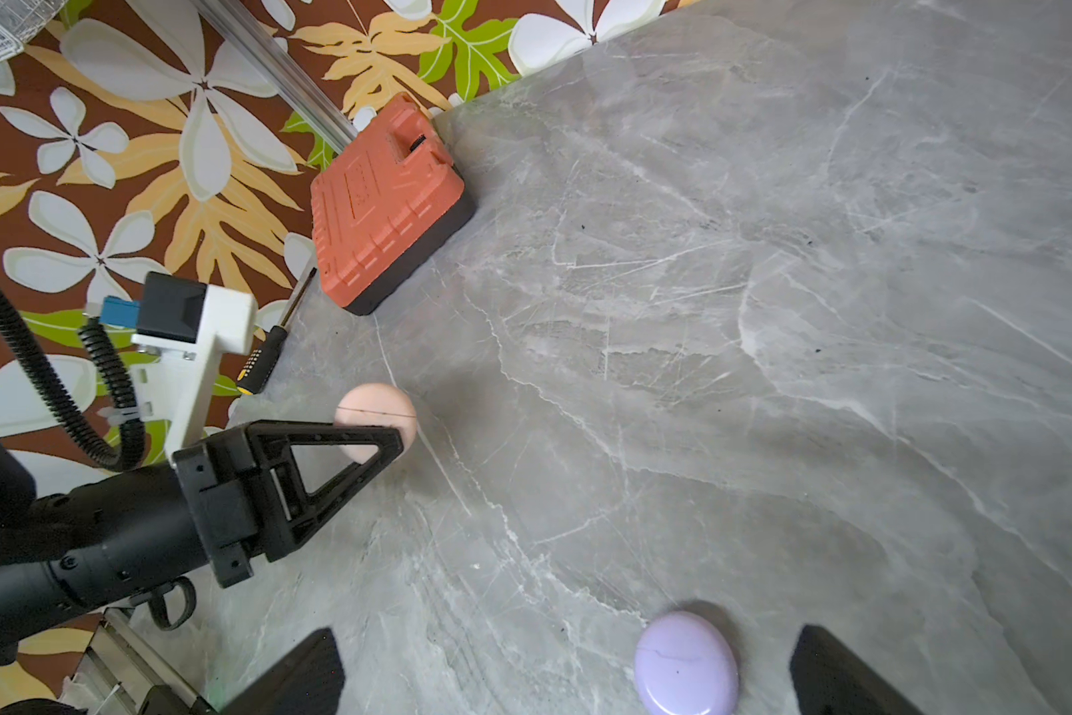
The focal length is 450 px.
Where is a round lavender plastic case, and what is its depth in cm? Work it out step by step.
Position in the image: (683, 662)
Edge pixels: (642, 702), (728, 647)
Apparent span = sqrt((728 - 642)**2 + (702 - 647)**2) = 102 px
Actual span ~ 4.8 cm
Distance = focal length * actual span / apparent span = 450 * 4.8 / 102 = 21.2 cm
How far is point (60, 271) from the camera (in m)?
0.51
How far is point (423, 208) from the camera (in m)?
0.47
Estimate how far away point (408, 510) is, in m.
0.37
